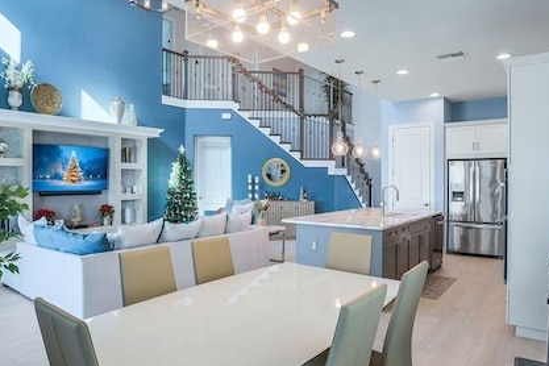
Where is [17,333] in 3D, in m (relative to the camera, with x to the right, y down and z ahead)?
(-2.31, 1.35, 3.47)

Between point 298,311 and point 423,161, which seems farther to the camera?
point 423,161

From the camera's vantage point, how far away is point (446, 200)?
7536 millimetres

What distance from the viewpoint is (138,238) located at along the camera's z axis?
4.03 metres

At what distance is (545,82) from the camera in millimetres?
3559

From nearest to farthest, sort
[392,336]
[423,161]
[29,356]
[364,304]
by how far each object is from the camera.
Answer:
[364,304] → [392,336] → [29,356] → [423,161]

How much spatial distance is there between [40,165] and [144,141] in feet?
6.66

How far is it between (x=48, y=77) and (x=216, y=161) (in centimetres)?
407

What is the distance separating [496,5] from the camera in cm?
370

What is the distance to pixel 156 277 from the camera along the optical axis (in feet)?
7.99

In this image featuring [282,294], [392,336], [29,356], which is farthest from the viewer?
[29,356]

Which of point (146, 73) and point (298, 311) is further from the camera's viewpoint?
point (146, 73)

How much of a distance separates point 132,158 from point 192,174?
1525 mm

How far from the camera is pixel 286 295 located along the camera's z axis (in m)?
2.33

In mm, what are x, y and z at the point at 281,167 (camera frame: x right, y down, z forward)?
(128, -343, 9152)

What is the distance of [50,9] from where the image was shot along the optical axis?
6.74 meters

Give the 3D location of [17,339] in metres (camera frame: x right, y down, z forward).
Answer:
(-2.23, 1.35, 3.36)

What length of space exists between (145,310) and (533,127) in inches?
137

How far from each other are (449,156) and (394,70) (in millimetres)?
2606

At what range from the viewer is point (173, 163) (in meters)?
8.60

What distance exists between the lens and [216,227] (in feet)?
16.2

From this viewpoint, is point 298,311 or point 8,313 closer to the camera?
point 298,311

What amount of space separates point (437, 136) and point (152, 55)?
19.7ft
